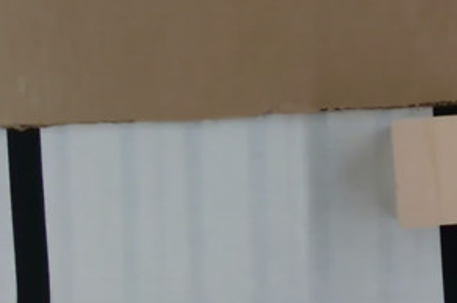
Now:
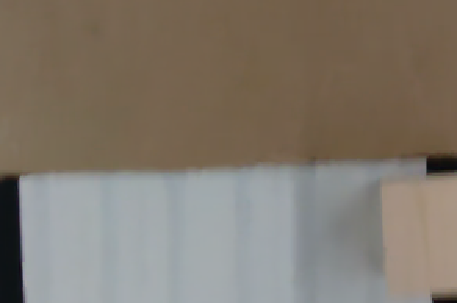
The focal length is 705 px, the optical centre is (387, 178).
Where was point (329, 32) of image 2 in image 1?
out of view
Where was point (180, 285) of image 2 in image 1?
[198, 231]
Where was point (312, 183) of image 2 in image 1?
[323, 130]
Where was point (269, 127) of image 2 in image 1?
[282, 77]
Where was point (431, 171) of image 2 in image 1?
[438, 114]
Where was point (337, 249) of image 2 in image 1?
[348, 194]
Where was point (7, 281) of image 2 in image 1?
[29, 230]
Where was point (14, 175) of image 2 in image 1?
[35, 127]
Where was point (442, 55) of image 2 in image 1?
[447, 6]
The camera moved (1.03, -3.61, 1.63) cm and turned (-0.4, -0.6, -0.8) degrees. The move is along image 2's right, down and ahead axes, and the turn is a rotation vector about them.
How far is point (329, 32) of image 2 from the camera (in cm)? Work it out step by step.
Match in image 1: out of view, so can't triangulate
Depth ≈ 42.0 cm
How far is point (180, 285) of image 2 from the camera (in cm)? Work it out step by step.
Match in image 1: (198, 231)
Lens distortion: small
Without the rotation = (198, 231) rotated by (0.4, 0.6, 0.8) degrees = (205, 223)
Shift in y = 223 − 285 = -62 px
Pixels from centre = 223 − 178 = 45 px
Depth = (focal length × move down − pixels from centre × move ahead) ÷ shift = (705 × (-3.61) − 45 × 1.63) ÷ (-62) = (-2545.05 − 73.35) ÷ (-62) = -2618.4 ÷ (-62) = 42.2 cm
